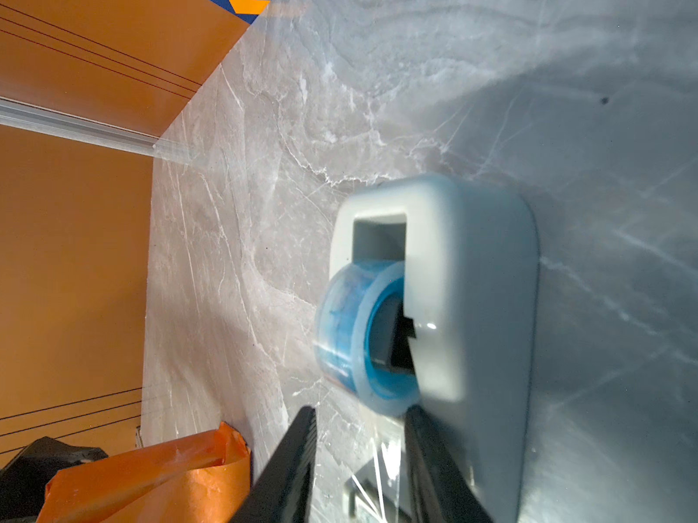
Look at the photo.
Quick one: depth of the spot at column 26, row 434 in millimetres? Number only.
709
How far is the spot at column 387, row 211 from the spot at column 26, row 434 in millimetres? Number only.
1045
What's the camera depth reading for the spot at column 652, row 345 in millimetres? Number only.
78
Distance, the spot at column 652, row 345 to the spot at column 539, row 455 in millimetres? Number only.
49
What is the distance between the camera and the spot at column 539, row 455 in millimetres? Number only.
99
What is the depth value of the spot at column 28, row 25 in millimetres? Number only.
389
